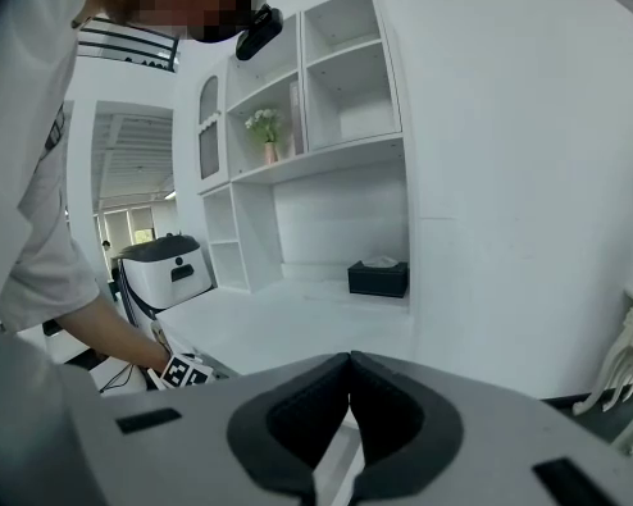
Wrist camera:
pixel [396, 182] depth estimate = 673 millimetres
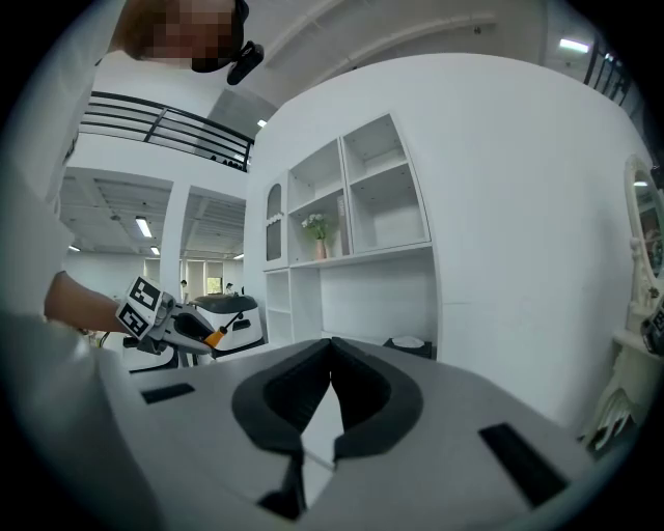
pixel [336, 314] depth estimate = 933 millimetres
